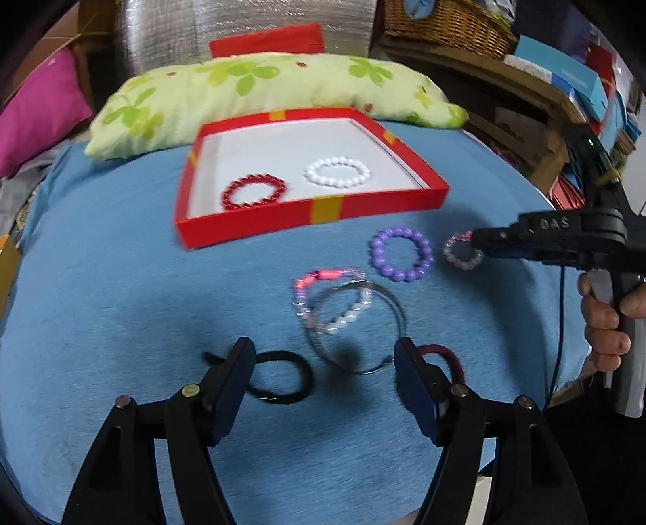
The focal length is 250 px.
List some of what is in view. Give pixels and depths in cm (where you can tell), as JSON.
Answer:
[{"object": "blue cloth", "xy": [101, 291]}, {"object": "red box", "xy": [311, 210], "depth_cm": 19.8}]

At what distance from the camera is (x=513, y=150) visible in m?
0.55

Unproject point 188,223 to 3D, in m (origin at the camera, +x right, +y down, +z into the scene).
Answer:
(-0.104, -0.042, 0.169)

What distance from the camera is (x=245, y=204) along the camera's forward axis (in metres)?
0.21

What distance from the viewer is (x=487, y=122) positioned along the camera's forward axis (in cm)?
60.0

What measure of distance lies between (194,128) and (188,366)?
36.3 centimetres

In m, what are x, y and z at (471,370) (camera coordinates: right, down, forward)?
(0.107, 0.067, 0.146)

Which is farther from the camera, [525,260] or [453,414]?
[525,260]

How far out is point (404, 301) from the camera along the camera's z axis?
0.572ft

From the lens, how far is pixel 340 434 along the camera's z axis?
0.401ft

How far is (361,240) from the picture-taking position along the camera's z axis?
0.676 ft

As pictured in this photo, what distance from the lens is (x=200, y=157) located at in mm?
279

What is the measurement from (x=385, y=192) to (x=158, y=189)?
0.27m

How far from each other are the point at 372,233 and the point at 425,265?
0.06 meters

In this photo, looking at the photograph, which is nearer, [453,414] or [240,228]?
[453,414]

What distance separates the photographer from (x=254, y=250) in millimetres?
194

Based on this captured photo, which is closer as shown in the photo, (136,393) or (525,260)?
(136,393)

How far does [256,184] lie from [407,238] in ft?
0.52
